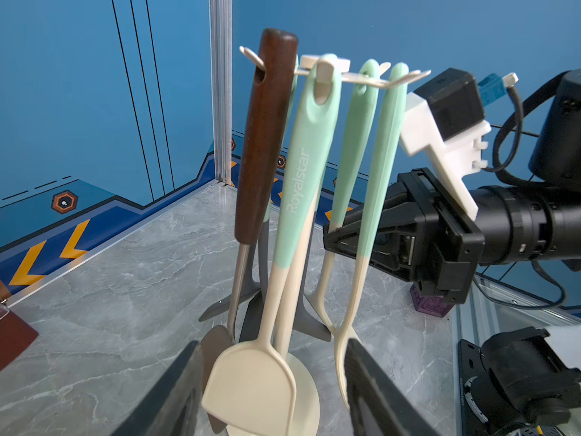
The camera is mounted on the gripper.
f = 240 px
Question: sideways and vertical correction to aim the gripper at the dark wooden-handled utensil near 265,132?
[a] 1 cm left, 7 cm up [b] 1 cm left, 7 cm down
Answer: a

Question: how far up or down should you move the gripper, in its own frame, to line up on the spatula near 298,189?
[a] 4 cm down [b] 4 cm up
Answer: b

Question: How far in the gripper's pointing direction does the dark wooden-handled utensil near 265,132 lie beyond the fingertips?
[a] 14 cm [b] 7 cm
Answer: b

Question: How far away along the pointing direction is the spatula near 298,189 from the gripper fingertips?
[a] 4 cm [b] 6 cm
Answer: b

Question: Would you need to slide right to line up with the spatula near 298,189?
[a] Yes [b] No
Answer: a

